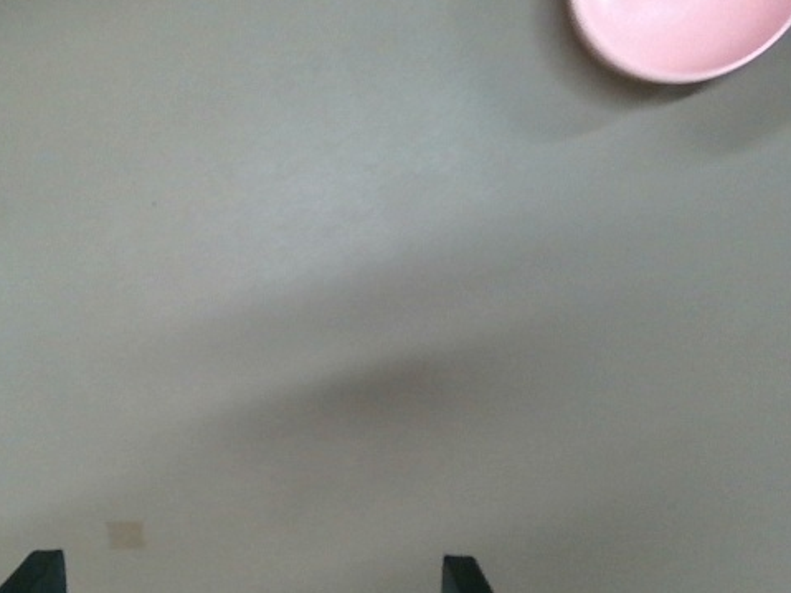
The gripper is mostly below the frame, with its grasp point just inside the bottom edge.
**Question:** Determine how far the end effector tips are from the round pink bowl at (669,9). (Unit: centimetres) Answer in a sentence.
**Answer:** The Euclidean distance from the gripper fingertips to the round pink bowl is 43.2 centimetres.

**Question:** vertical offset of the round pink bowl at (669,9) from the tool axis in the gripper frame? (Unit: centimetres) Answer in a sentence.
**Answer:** The gripper's vertical error to the round pink bowl at (669,9), expressed in its own frame, is 23.7 centimetres up.

